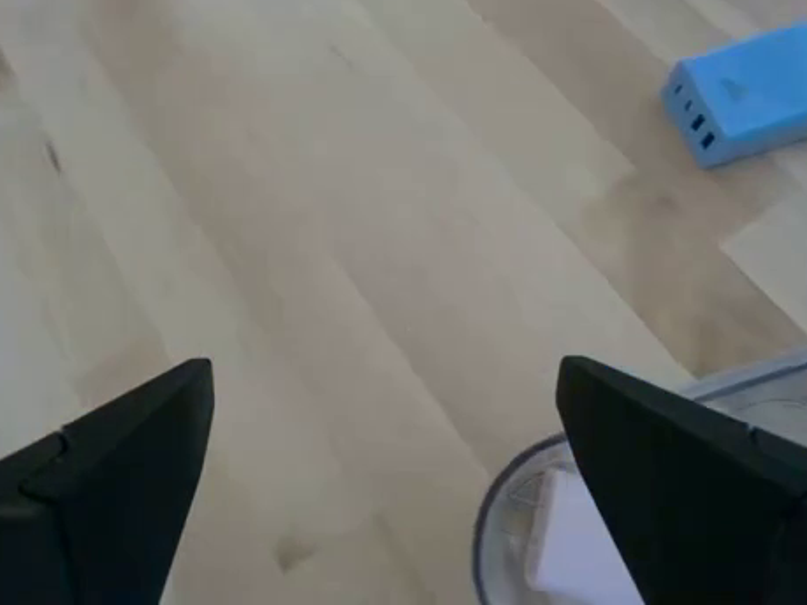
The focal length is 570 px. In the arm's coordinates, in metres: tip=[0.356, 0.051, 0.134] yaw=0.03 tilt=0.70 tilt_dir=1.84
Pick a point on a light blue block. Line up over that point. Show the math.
Light blue block: at (760, 92)
Going straight down, the gripper lands at: (430, 430)
Gap right in the image ≈ 0.145 m
Gap up in the image ≈ 0.135 m
Image right, in the arm's axes = (cos(yaw), sin(yaw)) = (cos(0.03), sin(0.03)) = (1.000, 0.030)
Image up, in the arm's axes = (-sin(yaw), cos(yaw)) = (-0.030, 1.000)
Move = gap right × image right + gap up × image up = 0.145 × (1.000, 0.030) + 0.135 × (-0.030, 1.000) = (0.141, 0.139) m
Target = tip + move = (0.356, 0.051) + (0.141, 0.139) = (0.497, 0.190) m
Length of the move = √(0.141² + 0.139²) = 0.198 m
Lined up to begin with (within 0.02 m)? 0.198 ≥ 0.02, so no
